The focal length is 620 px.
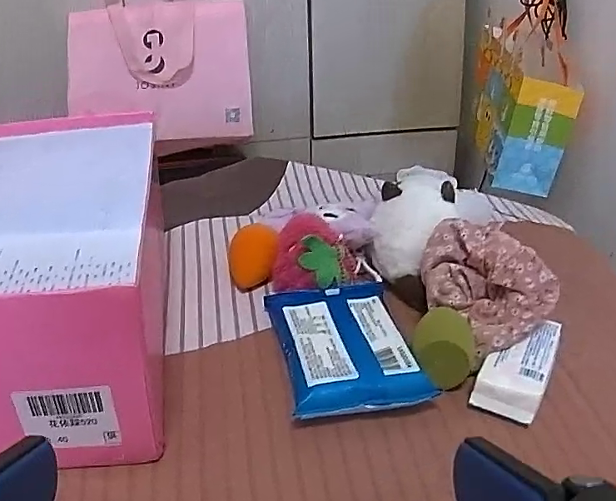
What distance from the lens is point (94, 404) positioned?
276mm

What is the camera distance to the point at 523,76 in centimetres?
86.2

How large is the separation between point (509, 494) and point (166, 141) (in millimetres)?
981

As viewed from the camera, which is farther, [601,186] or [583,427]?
[601,186]

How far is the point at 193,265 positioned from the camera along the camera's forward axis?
0.494 meters

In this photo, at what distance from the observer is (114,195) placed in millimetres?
517

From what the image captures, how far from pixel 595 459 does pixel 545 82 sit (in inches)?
26.85

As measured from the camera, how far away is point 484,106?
104.4cm

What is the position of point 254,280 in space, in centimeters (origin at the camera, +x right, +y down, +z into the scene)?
(-3.9, 2.2, 45.5)

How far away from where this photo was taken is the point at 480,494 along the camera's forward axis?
0.413 ft

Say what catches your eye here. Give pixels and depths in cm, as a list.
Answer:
- worktop (243, 492): 29.1 cm

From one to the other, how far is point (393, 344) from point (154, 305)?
14.3cm

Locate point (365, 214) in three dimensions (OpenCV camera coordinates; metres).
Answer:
(0.046, -0.029, 0.495)

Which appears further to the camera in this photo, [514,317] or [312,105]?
[312,105]

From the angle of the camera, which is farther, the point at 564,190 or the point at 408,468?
the point at 564,190

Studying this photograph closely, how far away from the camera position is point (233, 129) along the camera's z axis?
1.038 m

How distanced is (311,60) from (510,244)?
2.887 feet

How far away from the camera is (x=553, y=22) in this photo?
89.9 centimetres
